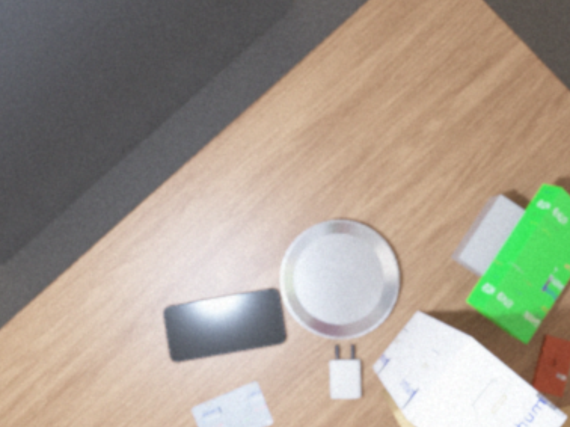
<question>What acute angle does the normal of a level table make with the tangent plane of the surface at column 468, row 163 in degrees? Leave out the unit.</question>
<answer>90</answer>
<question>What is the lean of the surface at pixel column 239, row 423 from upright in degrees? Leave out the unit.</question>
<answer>90</answer>
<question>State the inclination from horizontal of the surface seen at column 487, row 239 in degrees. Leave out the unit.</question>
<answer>0</answer>
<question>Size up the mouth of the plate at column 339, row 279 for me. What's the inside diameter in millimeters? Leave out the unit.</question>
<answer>140</answer>
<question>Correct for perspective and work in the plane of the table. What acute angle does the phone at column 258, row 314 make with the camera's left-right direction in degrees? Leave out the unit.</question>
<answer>10</answer>
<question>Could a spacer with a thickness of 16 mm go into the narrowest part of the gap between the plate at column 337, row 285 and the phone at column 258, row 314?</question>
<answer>No.</answer>
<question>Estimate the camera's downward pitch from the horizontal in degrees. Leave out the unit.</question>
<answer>87</answer>
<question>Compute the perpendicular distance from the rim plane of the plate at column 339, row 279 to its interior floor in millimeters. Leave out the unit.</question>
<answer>11</answer>
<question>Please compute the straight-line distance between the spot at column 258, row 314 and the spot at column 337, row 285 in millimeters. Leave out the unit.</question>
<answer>103</answer>
